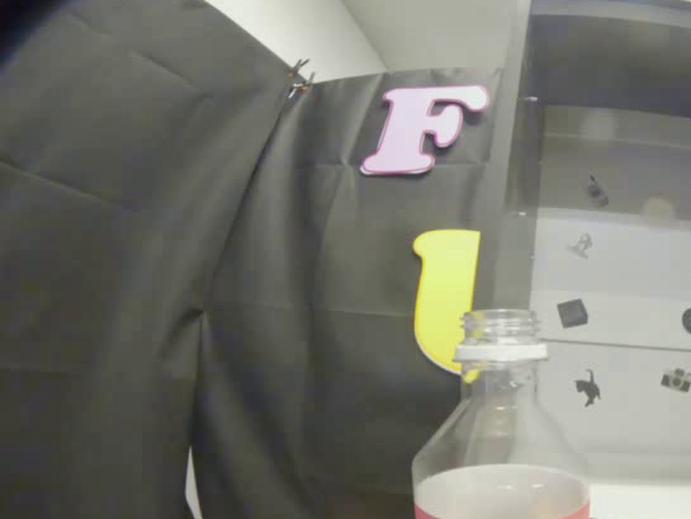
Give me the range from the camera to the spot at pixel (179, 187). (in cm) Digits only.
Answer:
97.4
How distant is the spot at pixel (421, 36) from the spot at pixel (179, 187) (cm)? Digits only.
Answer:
206.8
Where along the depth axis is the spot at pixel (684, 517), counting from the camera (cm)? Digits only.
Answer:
16.0
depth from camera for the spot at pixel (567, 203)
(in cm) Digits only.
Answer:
54.5
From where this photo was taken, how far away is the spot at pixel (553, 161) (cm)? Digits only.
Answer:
58.2
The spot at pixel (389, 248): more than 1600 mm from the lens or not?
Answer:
no
